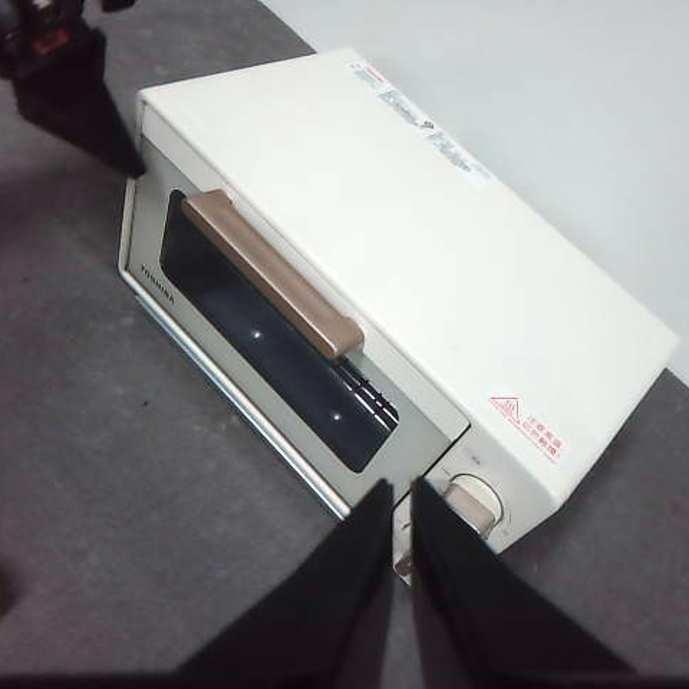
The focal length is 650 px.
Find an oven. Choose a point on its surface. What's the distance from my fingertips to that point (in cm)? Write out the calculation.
Where the fingertips would meet: at (404, 497), depth ≈ 12.3 cm
Oven: at (404, 257), depth ≈ 41.5 cm
Ahead = object depth - fingertip depth = 41.5 - 12.3 = 29.2 cm
Right of the fingertips ≈ 0.2 cm
Down from the fingertips ≈ -8.4 cm
Total distance = √(ahead² + right² + down²) = √(29.2² + 0.2² + (-8.4)²) = 30.4 cm
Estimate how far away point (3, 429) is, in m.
0.456
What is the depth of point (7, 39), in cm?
36.0
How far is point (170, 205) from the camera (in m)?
0.454
